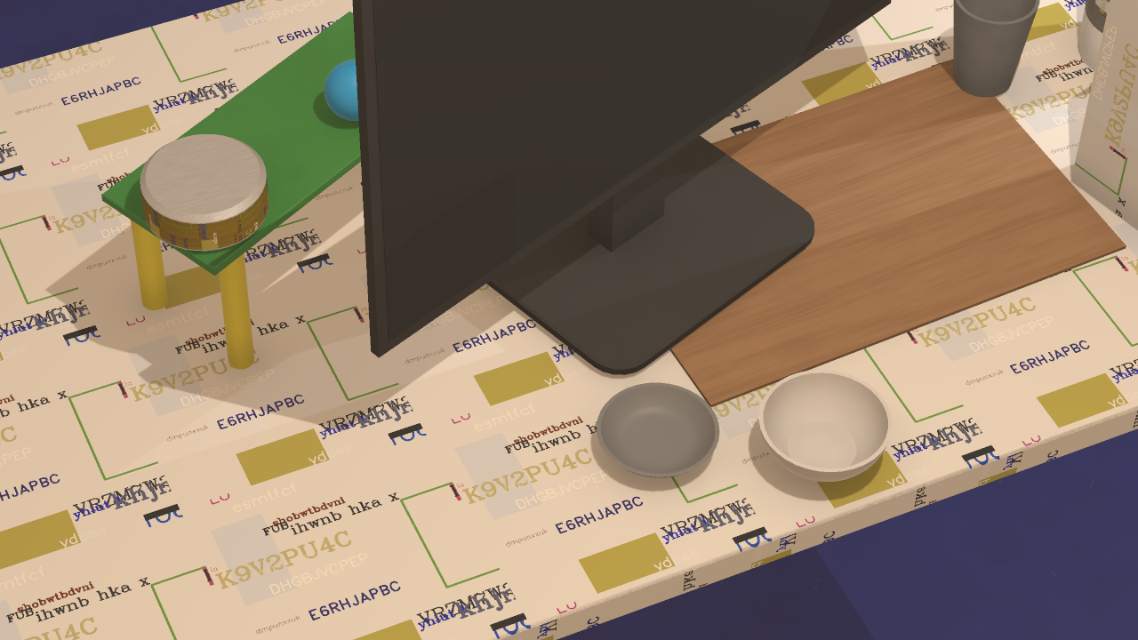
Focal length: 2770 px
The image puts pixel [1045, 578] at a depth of 2.72 m.
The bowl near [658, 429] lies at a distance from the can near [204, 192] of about 0.35 m.
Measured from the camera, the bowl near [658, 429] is 1.92 m away.
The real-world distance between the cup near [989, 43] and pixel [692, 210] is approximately 0.27 m.
